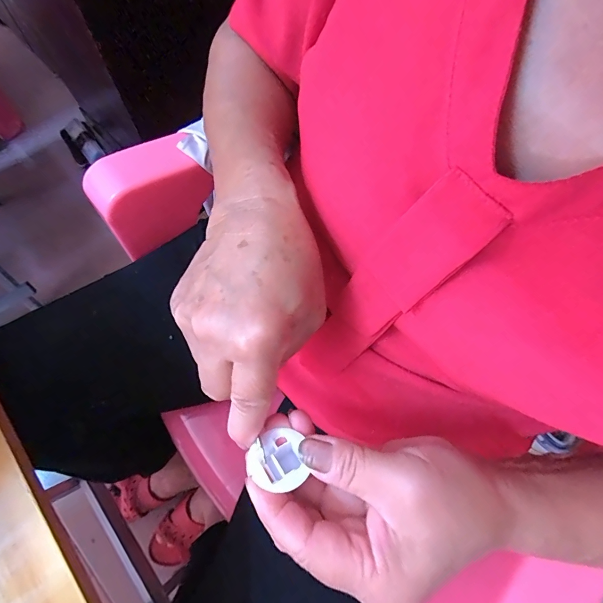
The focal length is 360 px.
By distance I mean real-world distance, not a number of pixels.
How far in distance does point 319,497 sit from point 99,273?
33.43 inches

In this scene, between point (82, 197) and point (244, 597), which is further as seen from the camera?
point (82, 197)

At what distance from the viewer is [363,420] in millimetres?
266

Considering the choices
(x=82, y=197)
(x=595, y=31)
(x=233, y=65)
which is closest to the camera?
(x=595, y=31)

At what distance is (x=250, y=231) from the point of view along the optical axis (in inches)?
7.06

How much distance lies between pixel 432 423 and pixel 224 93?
0.868 ft

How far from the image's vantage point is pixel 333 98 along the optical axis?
0.209 meters

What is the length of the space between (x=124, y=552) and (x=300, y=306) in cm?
62.9

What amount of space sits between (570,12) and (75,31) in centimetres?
114.6

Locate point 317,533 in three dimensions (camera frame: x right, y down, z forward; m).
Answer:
(0.007, 0.105, 0.167)

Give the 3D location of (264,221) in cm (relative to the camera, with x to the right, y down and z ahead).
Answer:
(-1.9, -4.0, 18.0)

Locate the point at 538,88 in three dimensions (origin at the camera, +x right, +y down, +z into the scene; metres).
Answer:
(0.092, -0.083, 0.143)

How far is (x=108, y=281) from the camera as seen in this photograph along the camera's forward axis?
37.5 cm

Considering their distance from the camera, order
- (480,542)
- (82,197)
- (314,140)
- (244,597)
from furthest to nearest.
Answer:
(82,197)
(244,597)
(314,140)
(480,542)

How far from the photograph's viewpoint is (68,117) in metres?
1.009

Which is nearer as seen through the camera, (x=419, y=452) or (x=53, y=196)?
(x=419, y=452)

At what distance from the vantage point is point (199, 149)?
1.126 ft

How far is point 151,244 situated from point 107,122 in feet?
2.594

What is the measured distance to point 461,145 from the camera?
6.13 inches

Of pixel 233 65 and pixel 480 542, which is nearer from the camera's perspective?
pixel 480 542

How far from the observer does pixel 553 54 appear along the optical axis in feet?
0.446

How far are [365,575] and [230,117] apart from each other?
26.1cm

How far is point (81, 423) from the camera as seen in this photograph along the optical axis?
41.0 centimetres
